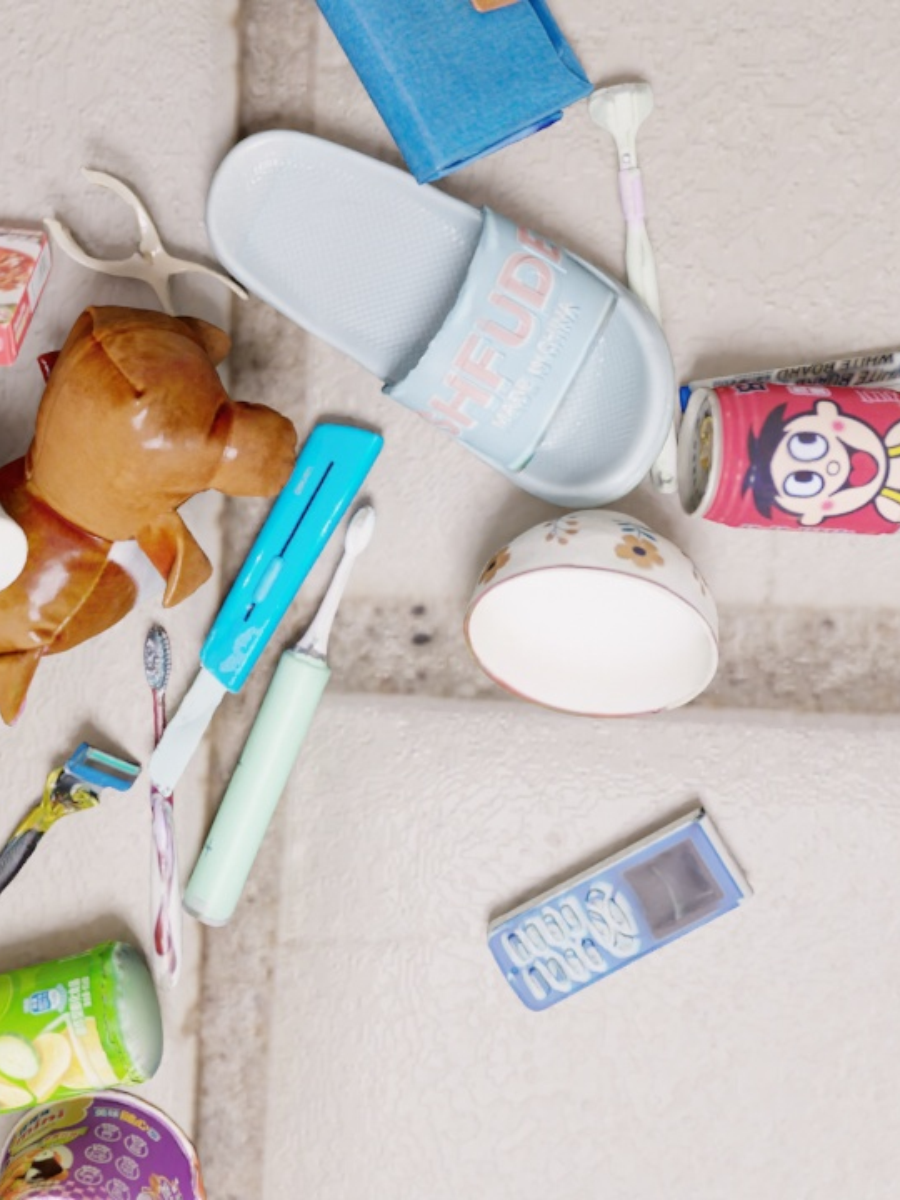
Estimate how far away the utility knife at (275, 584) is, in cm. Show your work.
Edge pixels: (353, 425), (163, 796)
True size parallel to the image plane ≈ 20.4 cm
Size in the image = √((353 - 163)² + (796 - 425)²) = 417 px
Focal length ≈ 1530 px
Depth = focal length · true size / size in the image = 1530 · 20.4 / 417 = 74.8 cm
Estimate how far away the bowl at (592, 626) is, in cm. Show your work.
Edge pixels: (466, 616), (717, 616)
True size parallel to the image plane ≈ 11.6 cm
Size in the image = 717 - 466 = 251 px
Depth = focal length · true size / size in the image = 1530 · 11.6 / 251 = 70.7 cm
